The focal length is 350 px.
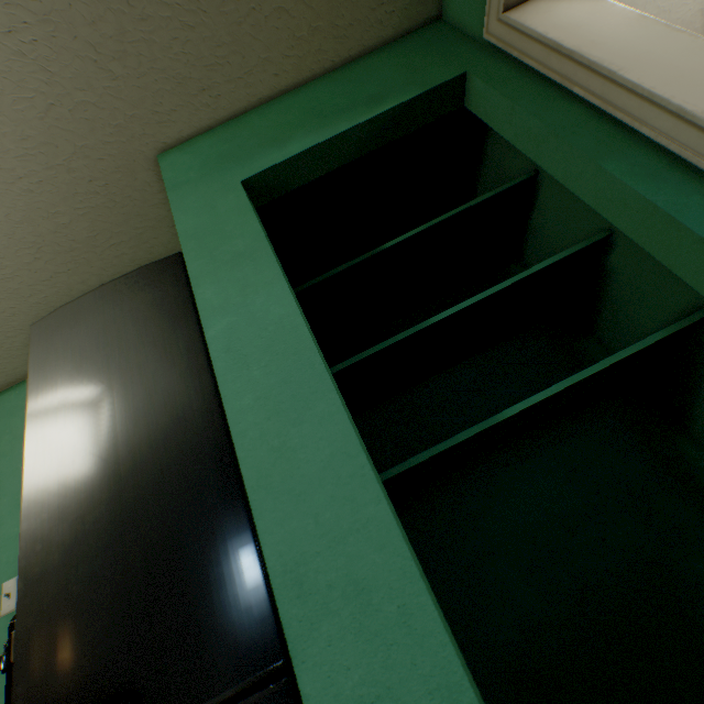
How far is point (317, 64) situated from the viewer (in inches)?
55.2

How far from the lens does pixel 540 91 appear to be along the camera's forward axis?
44.5 inches

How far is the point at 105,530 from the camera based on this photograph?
0.84m

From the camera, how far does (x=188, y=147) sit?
4.62 feet

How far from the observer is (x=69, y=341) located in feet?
3.78

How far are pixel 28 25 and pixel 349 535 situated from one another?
1654 mm

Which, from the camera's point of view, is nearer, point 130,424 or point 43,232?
point 130,424

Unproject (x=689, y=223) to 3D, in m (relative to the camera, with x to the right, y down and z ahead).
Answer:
(0.79, -0.30, 0.82)

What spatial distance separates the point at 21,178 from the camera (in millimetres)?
1308

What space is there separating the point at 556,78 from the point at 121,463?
168 centimetres

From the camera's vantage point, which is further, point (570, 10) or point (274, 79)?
point (274, 79)

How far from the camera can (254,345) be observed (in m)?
0.92

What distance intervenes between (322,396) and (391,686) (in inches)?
20.4

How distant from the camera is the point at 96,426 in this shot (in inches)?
38.7

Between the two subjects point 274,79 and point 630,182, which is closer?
point 630,182

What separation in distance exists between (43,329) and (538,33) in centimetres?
187

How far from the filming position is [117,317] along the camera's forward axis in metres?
1.16

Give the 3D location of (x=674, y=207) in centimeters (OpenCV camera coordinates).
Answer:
(78, -35, 85)

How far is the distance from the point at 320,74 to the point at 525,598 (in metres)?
2.09

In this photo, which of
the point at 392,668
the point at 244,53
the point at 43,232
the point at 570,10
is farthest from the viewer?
the point at 43,232

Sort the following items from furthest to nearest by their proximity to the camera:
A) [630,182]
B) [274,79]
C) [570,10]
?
[274,79] → [570,10] → [630,182]

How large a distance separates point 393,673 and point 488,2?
6.05 ft

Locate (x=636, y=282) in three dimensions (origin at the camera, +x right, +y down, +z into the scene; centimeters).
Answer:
(95, -23, 118)
